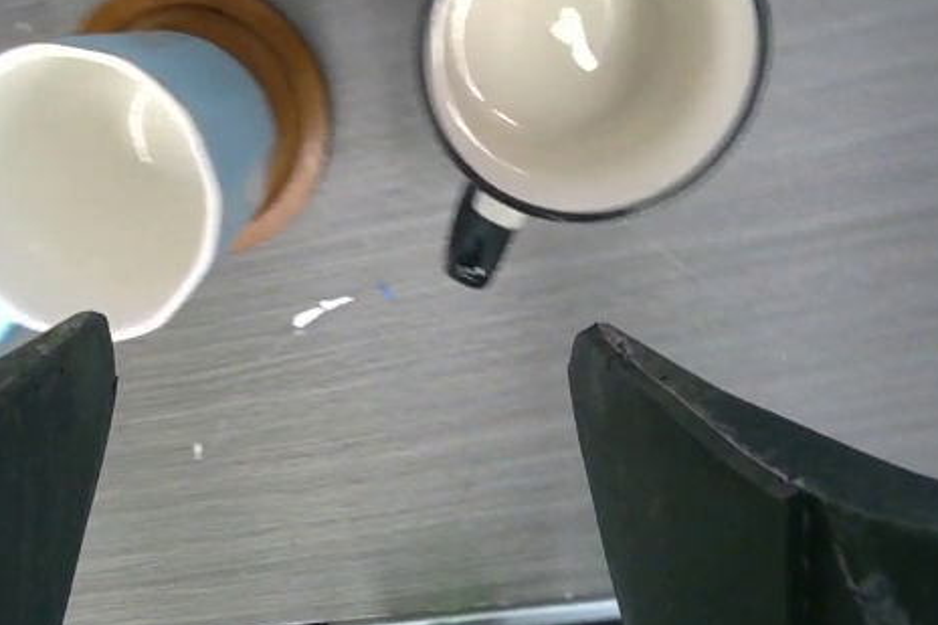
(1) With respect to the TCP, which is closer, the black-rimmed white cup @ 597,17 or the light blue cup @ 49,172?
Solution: the light blue cup
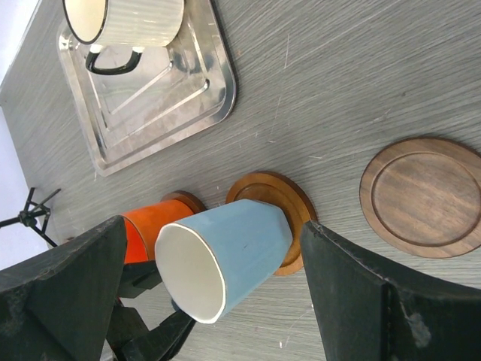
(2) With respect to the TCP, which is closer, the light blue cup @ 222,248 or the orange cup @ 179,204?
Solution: the light blue cup
